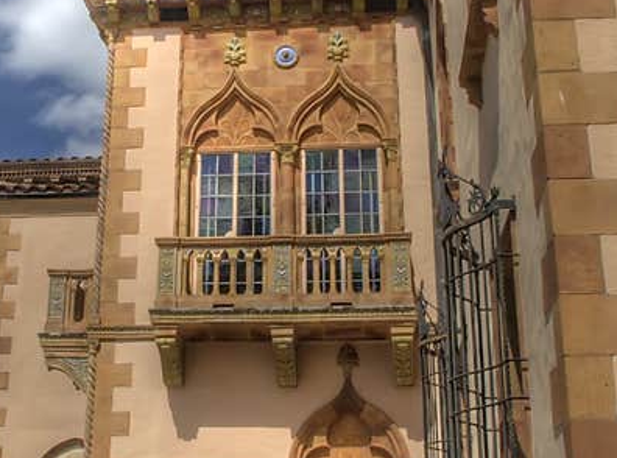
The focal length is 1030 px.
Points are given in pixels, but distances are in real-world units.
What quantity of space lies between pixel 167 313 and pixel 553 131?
30.8 feet

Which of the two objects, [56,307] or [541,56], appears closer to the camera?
[541,56]

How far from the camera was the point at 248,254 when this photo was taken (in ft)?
51.6

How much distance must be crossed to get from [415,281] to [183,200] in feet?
12.7

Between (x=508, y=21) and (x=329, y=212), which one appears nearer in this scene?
(x=508, y=21)

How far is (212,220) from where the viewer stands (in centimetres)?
1657

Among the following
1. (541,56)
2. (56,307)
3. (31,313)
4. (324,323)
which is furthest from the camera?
(31,313)

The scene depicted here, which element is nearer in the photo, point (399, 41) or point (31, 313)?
point (399, 41)

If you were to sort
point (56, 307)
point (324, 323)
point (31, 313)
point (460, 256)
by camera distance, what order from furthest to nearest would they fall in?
1. point (31, 313)
2. point (56, 307)
3. point (324, 323)
4. point (460, 256)

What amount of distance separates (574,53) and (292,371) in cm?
939

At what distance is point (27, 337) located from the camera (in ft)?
70.0

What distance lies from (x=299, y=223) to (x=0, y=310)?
836 cm

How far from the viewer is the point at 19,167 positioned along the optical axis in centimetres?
2479

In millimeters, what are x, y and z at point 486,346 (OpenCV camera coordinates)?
(1749, 1164, 10483)

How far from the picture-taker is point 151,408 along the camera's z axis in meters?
15.3

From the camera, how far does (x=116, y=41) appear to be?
1759cm

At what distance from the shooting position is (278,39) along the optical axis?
1755 centimetres

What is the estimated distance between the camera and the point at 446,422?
9317mm

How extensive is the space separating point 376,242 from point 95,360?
4.64m

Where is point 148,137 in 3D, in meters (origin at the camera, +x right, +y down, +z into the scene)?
(-2.66, -1.51, 16.90)

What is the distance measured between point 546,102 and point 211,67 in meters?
11.4

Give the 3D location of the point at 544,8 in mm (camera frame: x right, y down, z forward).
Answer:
(1529, -1443, 6908)

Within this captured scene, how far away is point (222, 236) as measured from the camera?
53.4 ft
